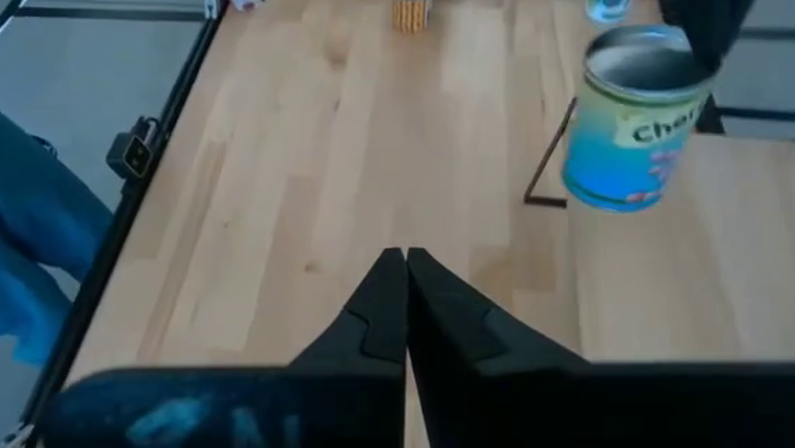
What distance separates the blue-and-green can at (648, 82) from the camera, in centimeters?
24.8 centimeters.
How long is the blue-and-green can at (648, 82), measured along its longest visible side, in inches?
4.5 inches.
